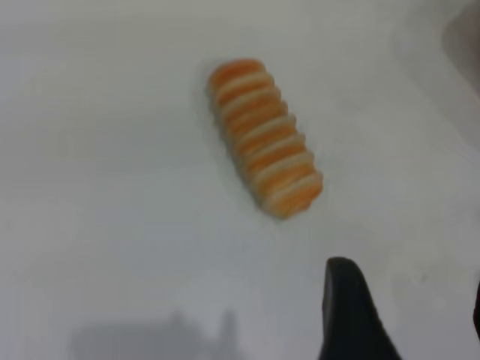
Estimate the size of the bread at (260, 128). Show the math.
Actual size ≈ 12.9 cm
Opposite edges: (229, 63), (300, 211)
Apparent size = sqrt((300 - 229)^2 + (211 - 63)^2) = 164 px
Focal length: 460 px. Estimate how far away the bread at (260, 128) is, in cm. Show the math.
Depth = focal length * actual size / apparent size = 460 * 12.9 / 164 = 36.2 cm
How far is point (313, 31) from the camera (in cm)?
44.4
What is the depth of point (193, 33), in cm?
41.4
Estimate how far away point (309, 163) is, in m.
0.354
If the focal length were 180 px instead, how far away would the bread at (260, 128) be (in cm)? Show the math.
Depth = focal length * actual size / apparent size = 180 * 12.9 / 164 = 14.2 cm
